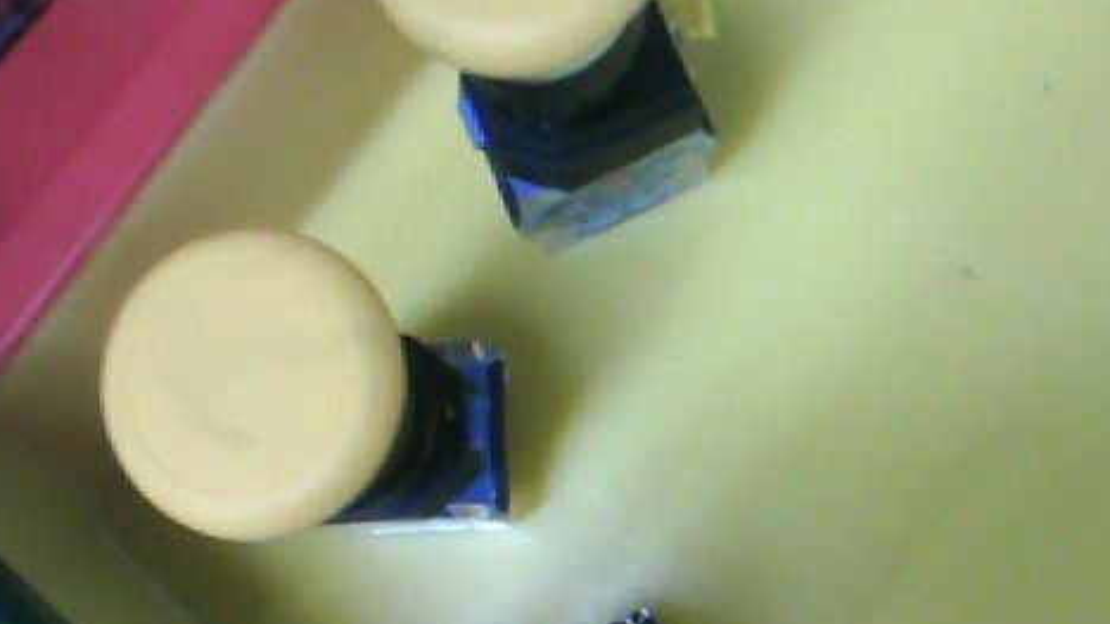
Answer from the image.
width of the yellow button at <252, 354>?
Something like 3.8 cm.
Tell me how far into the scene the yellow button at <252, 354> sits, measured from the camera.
I'd say 14.2 cm.
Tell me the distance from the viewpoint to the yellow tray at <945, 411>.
Its depth is about 20.1 cm.
